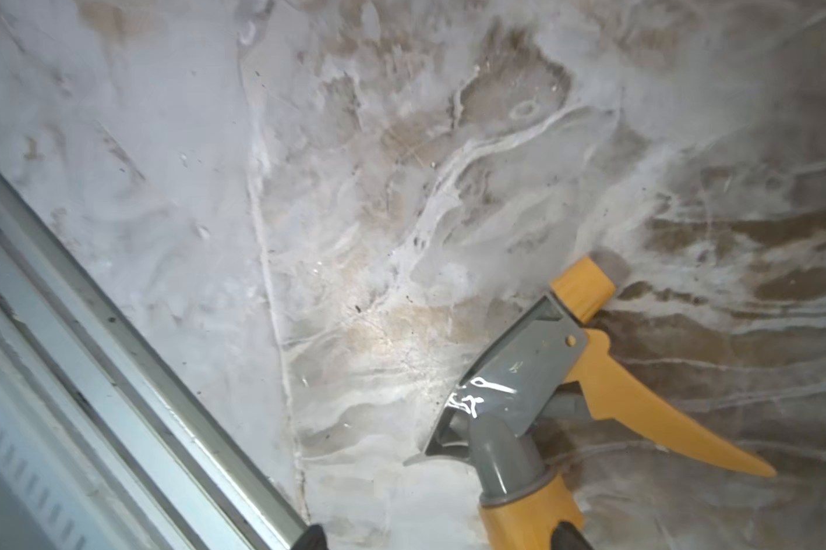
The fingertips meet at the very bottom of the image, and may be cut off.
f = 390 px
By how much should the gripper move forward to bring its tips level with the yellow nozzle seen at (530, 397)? 3.6 cm
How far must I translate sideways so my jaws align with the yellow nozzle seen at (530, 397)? 2.7 cm right
